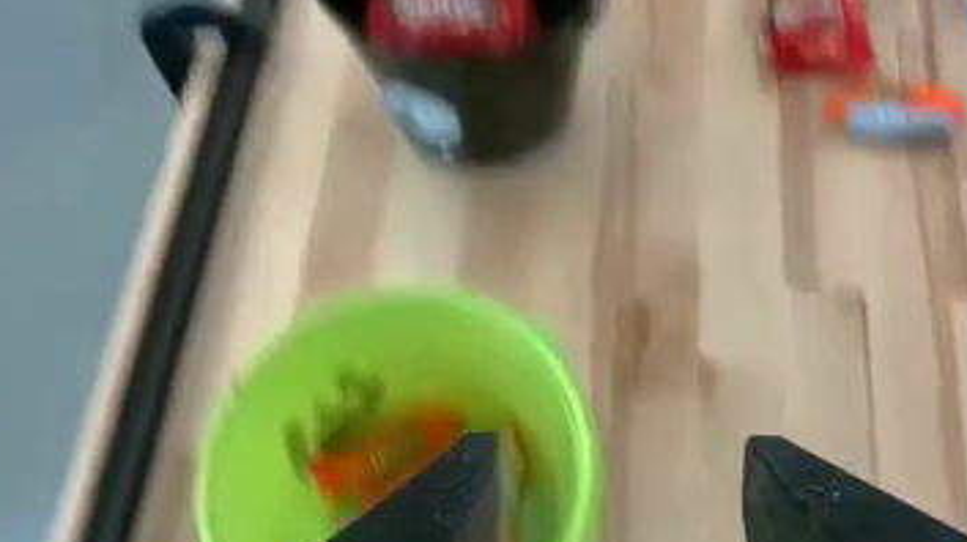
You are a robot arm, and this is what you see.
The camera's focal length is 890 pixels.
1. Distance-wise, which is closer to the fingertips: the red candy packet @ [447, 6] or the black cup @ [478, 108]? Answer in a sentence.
If you compare the red candy packet @ [447, 6] and the black cup, the one nearest the gripper jaws is the black cup.
